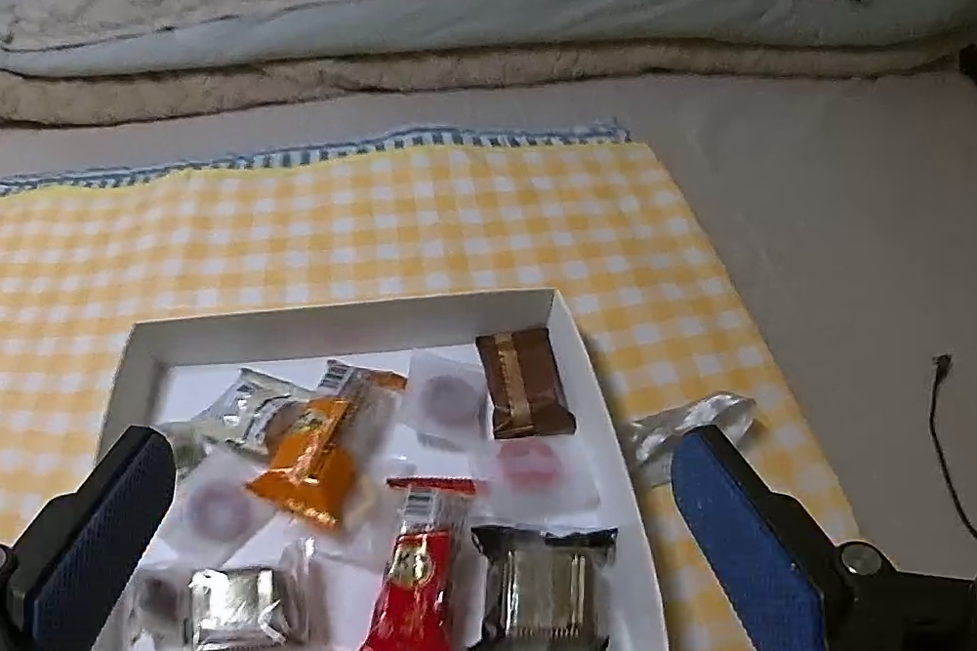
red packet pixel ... x=419, y=593
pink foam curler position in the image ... No pink foam curler in this image
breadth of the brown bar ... 50mm
